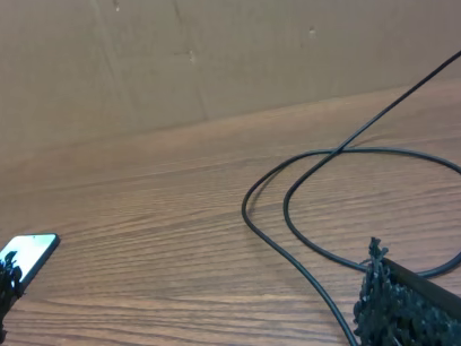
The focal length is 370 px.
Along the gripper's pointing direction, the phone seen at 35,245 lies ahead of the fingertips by 27.9 centimeters.
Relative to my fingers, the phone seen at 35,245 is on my left.
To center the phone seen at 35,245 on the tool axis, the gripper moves 18.9 centimeters to the left and 23.1 centimeters down.
